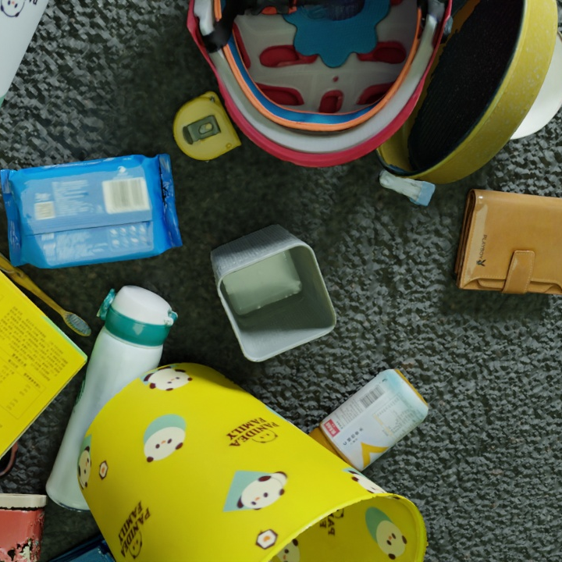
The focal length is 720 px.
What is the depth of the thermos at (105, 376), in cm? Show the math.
Edge pixels: (146, 288), (59, 506)
Actual span across the line of sight ≈ 23.1 cm
Span in the image = √((146 − 59)² + (506 − 288)²) = 235 px
Distance = focal length × actual span / span in the image = 720 × 23.1 / 235 = 70.8 cm
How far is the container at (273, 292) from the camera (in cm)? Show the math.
Edge pixels: (250, 233), (297, 346)
Actual span across the line of sight ≈ 11.6 cm
Span in the image = √((297 − 250)² + (346 − 233)²) = 122 px
Distance = focal length × actual span / span in the image = 720 × 11.6 / 122 = 68.5 cm
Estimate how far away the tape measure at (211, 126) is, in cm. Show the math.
Edge pixels: (188, 101), (216, 158)
Actual span across the line of sight ≈ 5.9 cm
Span in the image = √((216 − 188)² + (158 − 101)²) = 64 px
Distance = focal length × actual span / span in the image = 720 × 5.9 / 64 = 66.4 cm
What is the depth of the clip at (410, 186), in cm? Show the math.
Edge pixels: (378, 180), (432, 196)
Actual span across the line of sight ≈ 5.7 cm
Span in the image = √((432 − 378)² + (196 − 180)²) = 56 px
Distance = focal length × actual span / span in the image = 720 × 5.7 / 56 = 73.3 cm
